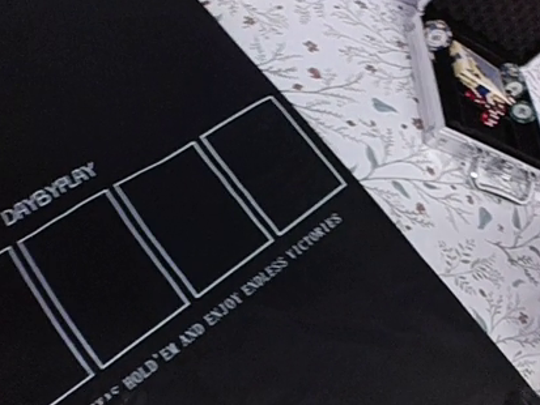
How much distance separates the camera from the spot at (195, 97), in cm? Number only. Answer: 34.5
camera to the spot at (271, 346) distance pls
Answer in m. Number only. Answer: 0.283
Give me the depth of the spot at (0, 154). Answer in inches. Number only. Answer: 10.6
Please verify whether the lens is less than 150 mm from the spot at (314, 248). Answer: No
